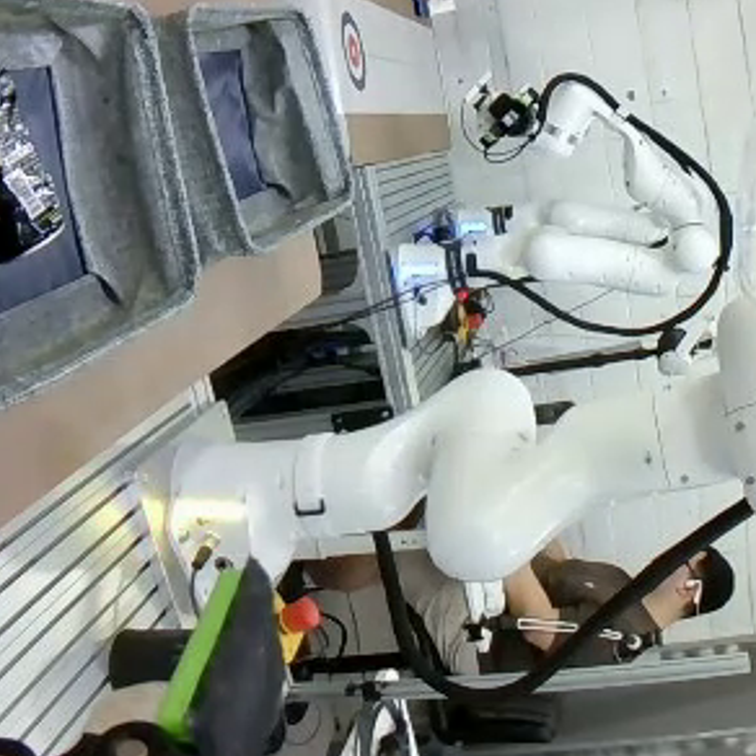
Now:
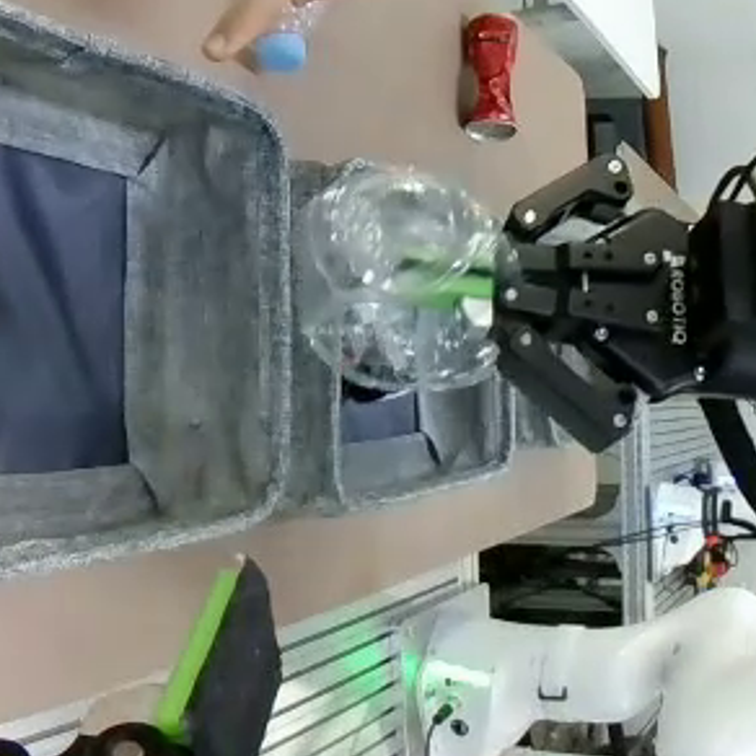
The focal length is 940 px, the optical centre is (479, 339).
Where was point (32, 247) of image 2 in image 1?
out of view
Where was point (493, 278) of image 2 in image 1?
moved
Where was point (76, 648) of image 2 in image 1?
out of view
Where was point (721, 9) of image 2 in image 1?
out of view
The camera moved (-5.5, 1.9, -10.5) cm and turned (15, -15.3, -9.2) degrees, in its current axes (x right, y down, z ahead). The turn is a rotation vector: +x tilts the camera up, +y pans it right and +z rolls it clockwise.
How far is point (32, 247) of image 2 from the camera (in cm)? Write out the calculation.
Match in image 1: out of view, so can't triangulate
Depth by eye ≈ 43.4 cm
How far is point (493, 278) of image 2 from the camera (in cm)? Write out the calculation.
Match in image 1: it moved, so can't triangulate
Depth by eye ≈ 36.6 cm
